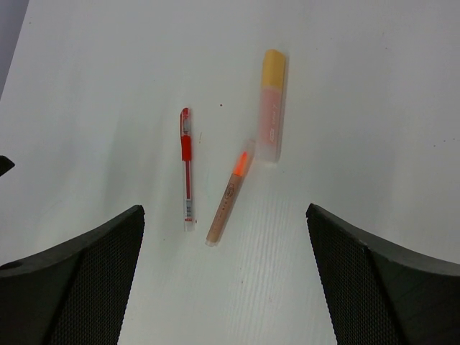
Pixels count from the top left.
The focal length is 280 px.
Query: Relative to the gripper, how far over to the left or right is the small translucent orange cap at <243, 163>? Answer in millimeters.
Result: Looks like 18 millimeters right.
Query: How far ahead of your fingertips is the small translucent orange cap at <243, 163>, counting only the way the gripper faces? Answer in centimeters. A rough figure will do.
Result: 12 centimeters in the pointing direction.
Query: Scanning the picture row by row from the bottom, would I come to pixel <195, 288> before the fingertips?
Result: Yes.
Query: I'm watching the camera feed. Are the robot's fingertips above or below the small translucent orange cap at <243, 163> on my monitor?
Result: In the camera image, the robot's fingertips are below the small translucent orange cap at <243, 163>.
